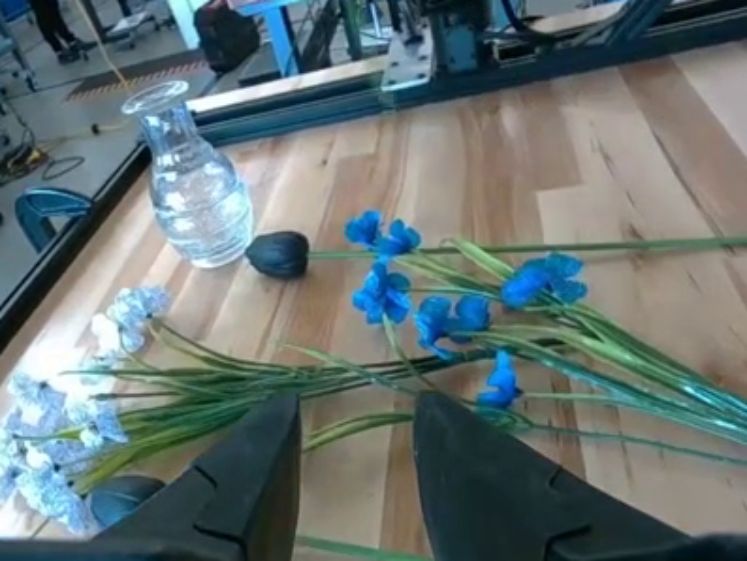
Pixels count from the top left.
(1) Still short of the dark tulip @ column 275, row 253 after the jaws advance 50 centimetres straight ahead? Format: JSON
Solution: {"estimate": false}
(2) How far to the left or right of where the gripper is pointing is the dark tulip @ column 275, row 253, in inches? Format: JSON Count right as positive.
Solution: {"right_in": -1.3}
